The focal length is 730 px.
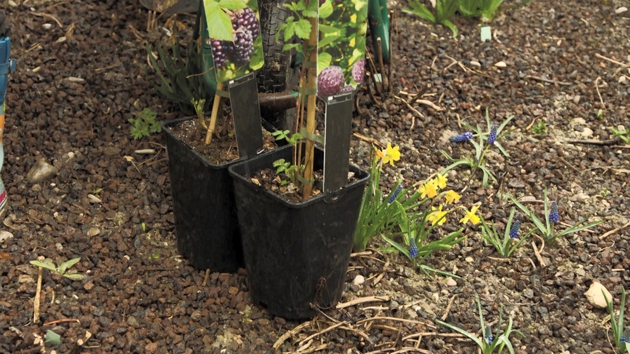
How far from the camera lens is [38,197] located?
262 centimetres

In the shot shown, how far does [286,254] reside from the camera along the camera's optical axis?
2074 mm

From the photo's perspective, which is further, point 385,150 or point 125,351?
point 385,150

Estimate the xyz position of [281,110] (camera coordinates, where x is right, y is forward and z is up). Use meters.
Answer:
(-0.11, 2.51, 0.23)

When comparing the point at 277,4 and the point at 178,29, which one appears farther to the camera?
the point at 178,29

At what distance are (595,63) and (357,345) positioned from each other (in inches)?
89.9

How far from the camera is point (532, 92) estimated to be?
3463 millimetres

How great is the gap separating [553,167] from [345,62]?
152 cm

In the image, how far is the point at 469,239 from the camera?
8.66ft

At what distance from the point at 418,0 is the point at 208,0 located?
7.64ft

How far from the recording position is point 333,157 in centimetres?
197

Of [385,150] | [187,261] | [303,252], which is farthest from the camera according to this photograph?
[385,150]

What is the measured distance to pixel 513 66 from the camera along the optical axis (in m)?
3.61

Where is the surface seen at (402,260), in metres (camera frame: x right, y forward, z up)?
(0.30, 2.53, -0.29)

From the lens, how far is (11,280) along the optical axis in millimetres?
2279

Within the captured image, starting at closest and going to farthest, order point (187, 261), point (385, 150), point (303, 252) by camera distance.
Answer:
point (303, 252) → point (187, 261) → point (385, 150)

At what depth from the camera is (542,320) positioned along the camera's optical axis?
2328mm

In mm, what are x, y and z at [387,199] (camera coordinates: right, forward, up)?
(241, 2418, -75)

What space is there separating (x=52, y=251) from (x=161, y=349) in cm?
57

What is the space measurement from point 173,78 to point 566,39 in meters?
2.15

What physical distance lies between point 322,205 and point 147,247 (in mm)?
784

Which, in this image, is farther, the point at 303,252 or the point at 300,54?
the point at 300,54

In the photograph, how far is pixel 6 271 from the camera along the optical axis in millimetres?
2311
